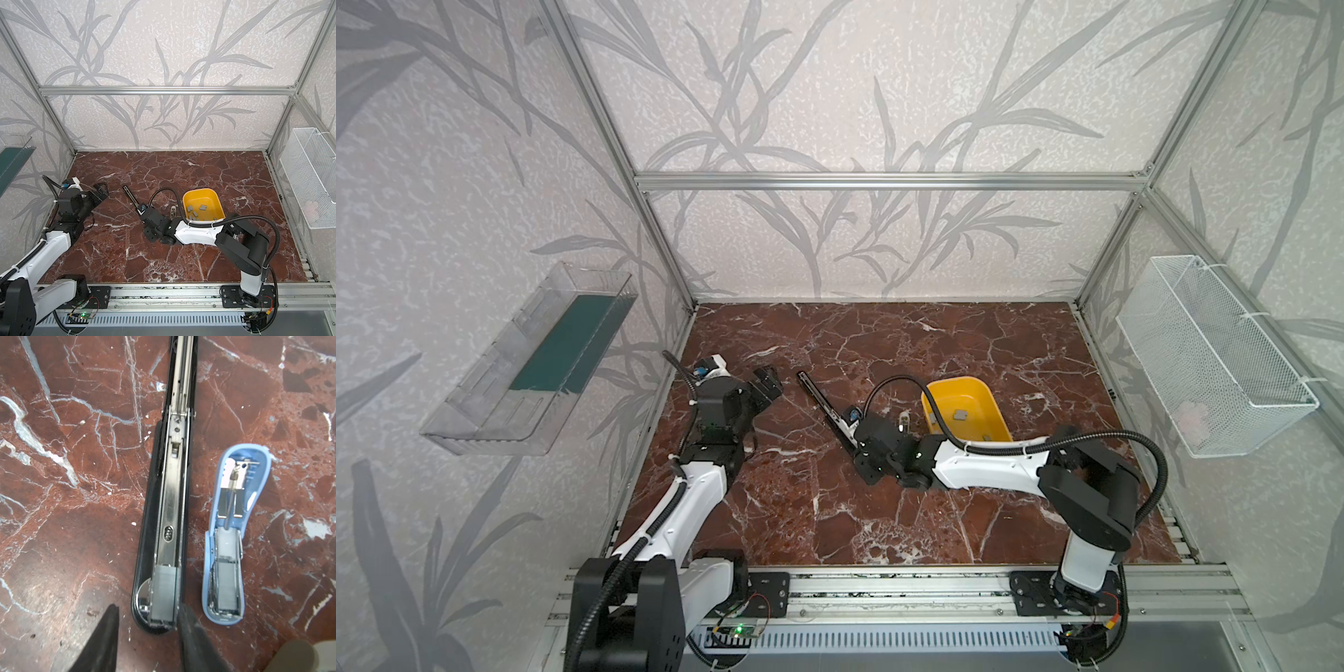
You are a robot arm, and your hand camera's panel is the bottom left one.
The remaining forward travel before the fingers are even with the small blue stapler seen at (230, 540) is 4.5 centimetres.
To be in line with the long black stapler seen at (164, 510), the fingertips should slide 1.3 centimetres to the right.
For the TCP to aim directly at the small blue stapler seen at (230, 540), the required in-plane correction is 6.0 centimetres to the right and 0.9 centimetres up.
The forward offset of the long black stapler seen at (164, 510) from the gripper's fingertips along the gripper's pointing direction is 4.6 centimetres.
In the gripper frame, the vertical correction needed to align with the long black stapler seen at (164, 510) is 2.9 centimetres up.
